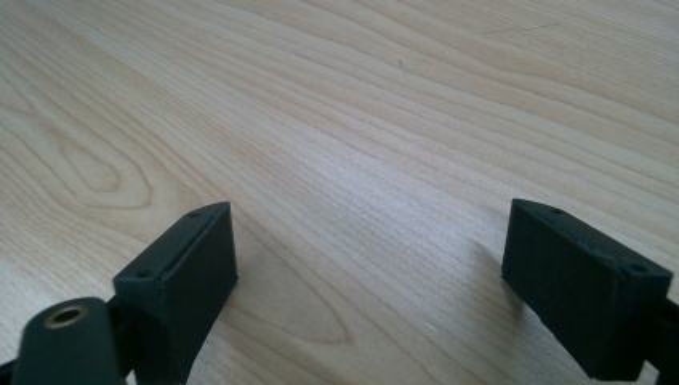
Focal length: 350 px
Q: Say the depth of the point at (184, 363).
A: 6.4 cm
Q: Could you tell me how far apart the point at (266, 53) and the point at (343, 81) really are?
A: 3.6 cm
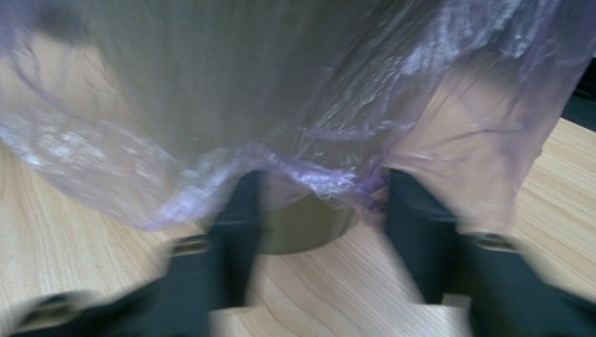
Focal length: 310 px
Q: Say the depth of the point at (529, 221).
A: 23.8 cm
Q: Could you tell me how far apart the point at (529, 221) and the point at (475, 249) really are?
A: 22.7 cm
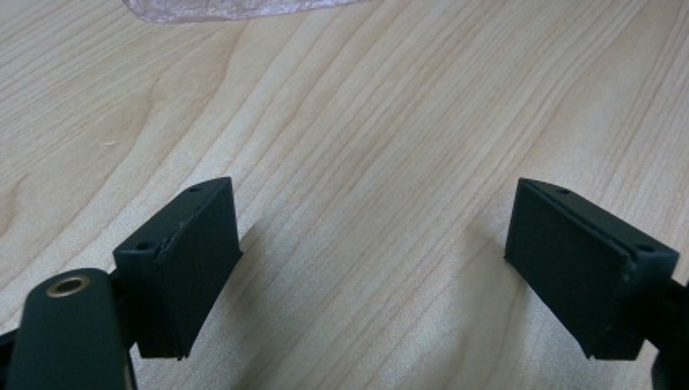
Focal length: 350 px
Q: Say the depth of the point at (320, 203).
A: 10.8 cm
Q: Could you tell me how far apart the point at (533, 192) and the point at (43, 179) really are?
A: 14.4 cm
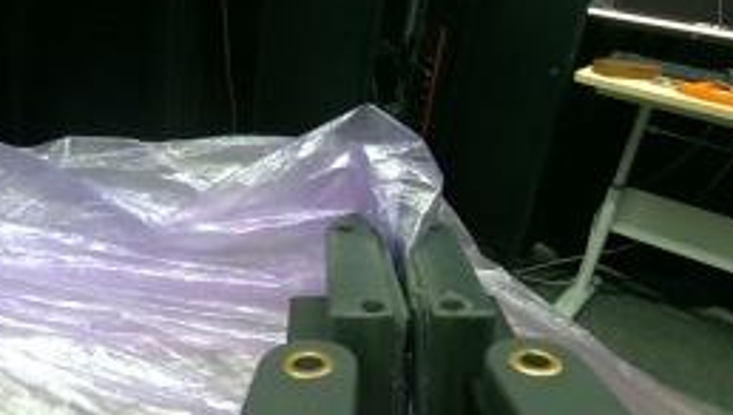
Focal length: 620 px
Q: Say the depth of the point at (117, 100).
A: 148.3 cm
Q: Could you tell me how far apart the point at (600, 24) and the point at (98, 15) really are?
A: 127.7 cm
